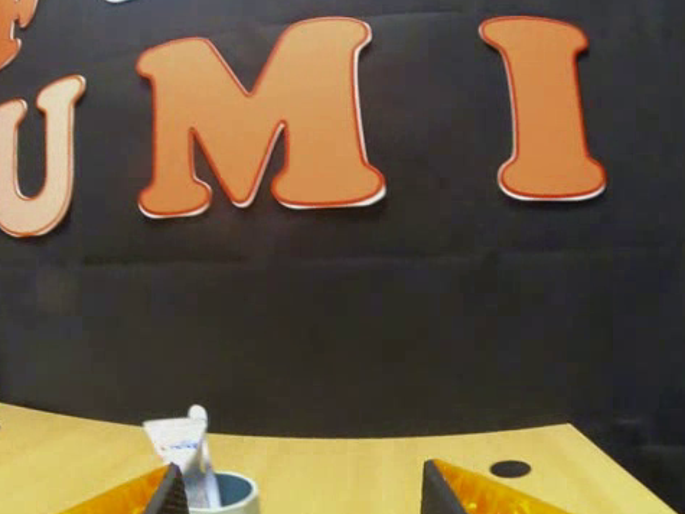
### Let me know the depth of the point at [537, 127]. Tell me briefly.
The scene depth at the point at [537, 127] is 55.1 cm.

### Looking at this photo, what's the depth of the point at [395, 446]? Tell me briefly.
The depth of the point at [395, 446] is 59.5 cm.

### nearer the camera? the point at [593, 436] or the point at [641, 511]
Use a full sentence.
Of the two, the point at [593, 436] and the point at [641, 511], the one nearest the camera is the point at [641, 511].

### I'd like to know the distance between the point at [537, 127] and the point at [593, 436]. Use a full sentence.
In the real scene, the point at [537, 127] and the point at [593, 436] are separated by 51.0 cm, point to point.

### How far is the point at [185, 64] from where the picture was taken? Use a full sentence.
Judging by eye, the point at [185, 64] is 61.9 cm from the camera.

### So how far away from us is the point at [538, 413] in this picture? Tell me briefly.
The depth of the point at [538, 413] is 59.3 cm.

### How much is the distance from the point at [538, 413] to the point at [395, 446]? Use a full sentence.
The direct distance between the point at [538, 413] and the point at [395, 446] works out to 21.4 cm.

